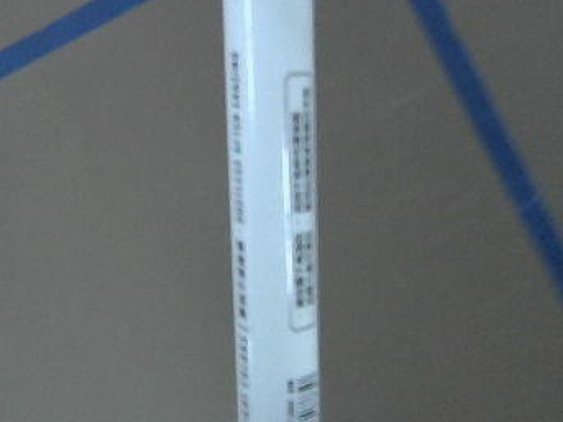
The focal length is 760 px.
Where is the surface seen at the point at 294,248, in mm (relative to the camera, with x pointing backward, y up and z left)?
(-125, -6, -2)

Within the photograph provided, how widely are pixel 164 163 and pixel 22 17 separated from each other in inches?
3.07

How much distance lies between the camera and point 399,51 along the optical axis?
0.915 feet

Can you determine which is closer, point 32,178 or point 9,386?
point 32,178

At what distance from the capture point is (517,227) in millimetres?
291

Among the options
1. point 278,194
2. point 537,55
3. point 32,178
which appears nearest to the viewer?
point 278,194

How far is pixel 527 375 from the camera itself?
0.996ft

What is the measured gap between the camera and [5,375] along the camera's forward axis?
0.318 metres

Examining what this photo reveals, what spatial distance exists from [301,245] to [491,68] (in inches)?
7.00

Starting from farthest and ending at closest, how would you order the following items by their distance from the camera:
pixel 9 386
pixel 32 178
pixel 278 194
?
pixel 9 386 > pixel 32 178 > pixel 278 194

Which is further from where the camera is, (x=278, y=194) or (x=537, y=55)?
(x=537, y=55)

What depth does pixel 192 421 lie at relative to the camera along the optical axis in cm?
31.7

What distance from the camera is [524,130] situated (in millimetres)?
282

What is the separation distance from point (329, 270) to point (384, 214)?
1.20 inches

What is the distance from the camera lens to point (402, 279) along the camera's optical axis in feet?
0.977

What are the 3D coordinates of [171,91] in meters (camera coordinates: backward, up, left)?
(-0.286, 0.046, 0.042)

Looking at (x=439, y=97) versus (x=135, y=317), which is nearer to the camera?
(x=439, y=97)

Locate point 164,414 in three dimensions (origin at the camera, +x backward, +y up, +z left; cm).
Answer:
(-31.7, -8.5, 4.9)

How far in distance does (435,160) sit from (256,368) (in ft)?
0.573

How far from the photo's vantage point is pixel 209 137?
29.0 cm

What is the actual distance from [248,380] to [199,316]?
0.582 ft

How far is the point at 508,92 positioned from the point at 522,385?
0.113 metres

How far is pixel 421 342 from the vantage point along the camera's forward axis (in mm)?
303
